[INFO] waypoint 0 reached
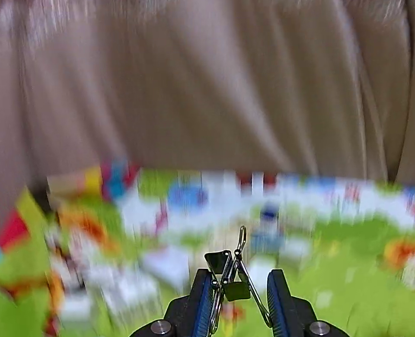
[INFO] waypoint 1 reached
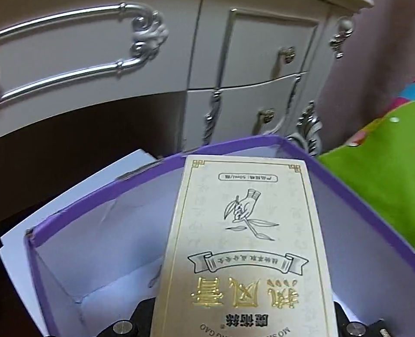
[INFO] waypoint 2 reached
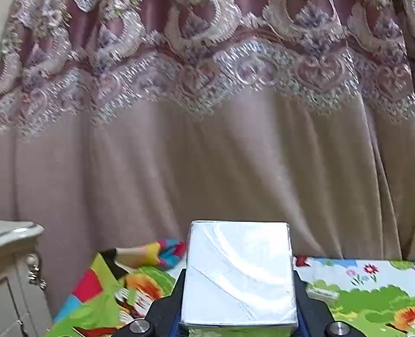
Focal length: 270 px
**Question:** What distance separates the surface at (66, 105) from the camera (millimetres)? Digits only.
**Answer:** 714

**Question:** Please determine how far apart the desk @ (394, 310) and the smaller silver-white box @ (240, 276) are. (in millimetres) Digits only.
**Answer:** 585

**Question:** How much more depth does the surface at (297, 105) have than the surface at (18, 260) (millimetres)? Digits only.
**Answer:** 146

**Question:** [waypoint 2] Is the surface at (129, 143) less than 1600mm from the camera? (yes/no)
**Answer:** Yes

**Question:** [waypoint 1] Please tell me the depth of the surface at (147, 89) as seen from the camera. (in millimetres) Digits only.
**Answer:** 296

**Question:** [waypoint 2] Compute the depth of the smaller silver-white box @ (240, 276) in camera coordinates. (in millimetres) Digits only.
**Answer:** 89

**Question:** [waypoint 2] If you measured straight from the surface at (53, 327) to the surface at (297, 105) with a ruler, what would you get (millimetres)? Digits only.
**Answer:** 676

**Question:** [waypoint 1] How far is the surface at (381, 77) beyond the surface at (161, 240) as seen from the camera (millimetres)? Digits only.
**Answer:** 318

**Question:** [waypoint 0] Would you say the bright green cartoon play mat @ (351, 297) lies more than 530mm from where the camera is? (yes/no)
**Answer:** No

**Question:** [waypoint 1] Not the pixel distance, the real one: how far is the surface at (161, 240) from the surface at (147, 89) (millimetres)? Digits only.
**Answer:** 169

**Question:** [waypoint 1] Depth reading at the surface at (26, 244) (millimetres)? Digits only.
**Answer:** 135

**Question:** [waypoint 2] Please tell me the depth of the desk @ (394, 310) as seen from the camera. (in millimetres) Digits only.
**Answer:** 421

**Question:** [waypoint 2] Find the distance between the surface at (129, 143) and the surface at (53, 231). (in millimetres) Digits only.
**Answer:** 342

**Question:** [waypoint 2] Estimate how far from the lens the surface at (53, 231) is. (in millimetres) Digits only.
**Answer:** 671

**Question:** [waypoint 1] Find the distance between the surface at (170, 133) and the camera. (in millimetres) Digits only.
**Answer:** 380

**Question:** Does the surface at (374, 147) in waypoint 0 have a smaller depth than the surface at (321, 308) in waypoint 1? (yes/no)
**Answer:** No

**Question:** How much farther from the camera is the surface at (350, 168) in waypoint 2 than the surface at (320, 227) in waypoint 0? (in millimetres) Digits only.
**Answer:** 91

